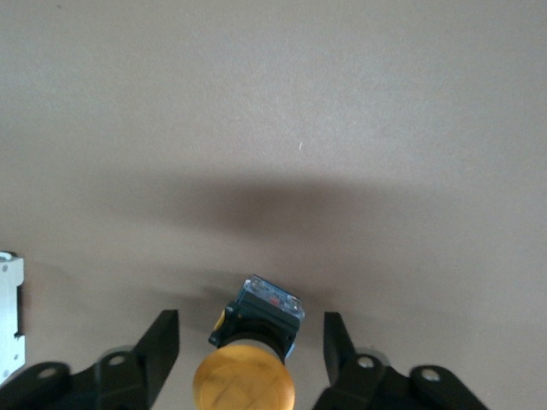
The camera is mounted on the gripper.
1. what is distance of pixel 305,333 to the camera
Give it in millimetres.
about 196 mm
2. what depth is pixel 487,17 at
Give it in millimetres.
about 165 mm
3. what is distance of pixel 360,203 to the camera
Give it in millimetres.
about 183 mm
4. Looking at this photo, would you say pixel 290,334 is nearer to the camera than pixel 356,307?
yes
